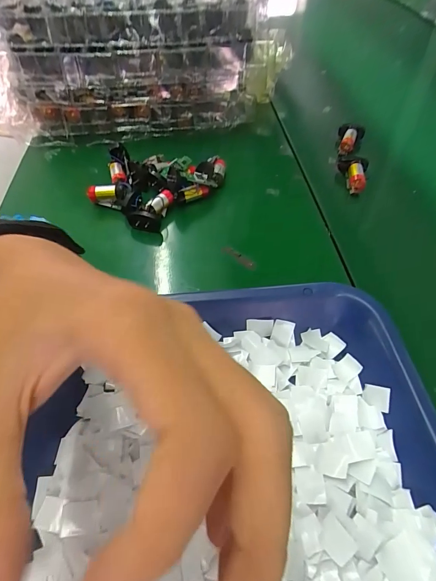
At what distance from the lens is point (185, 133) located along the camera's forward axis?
46.7 centimetres

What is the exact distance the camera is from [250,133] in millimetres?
470

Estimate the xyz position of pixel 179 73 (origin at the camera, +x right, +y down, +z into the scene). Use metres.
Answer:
(-0.046, -0.255, 0.404)

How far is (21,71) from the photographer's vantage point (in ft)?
1.24

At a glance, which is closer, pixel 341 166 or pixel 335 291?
pixel 335 291

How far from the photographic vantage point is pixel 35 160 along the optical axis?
464 mm

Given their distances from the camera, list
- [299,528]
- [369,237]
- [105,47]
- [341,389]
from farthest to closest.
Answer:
[369,237]
[105,47]
[341,389]
[299,528]

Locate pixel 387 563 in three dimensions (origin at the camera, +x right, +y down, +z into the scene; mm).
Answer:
(84, 134, 170)

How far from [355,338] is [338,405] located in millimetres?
53

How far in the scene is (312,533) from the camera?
173 mm

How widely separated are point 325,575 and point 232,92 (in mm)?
450

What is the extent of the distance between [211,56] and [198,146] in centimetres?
11.2

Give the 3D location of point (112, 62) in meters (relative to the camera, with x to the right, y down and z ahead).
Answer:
(-0.118, -0.254, 0.383)

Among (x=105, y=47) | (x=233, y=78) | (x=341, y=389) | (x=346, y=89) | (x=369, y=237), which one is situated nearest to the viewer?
(x=341, y=389)

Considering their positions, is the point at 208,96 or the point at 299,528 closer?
the point at 299,528

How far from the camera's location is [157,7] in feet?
1.13

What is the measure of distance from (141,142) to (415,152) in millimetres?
766

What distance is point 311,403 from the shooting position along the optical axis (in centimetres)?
21.9

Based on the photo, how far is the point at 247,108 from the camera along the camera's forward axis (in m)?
0.46

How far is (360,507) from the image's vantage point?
0.18 metres

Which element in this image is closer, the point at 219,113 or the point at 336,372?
the point at 336,372

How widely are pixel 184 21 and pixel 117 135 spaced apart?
0.15m

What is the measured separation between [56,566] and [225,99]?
1.512 feet
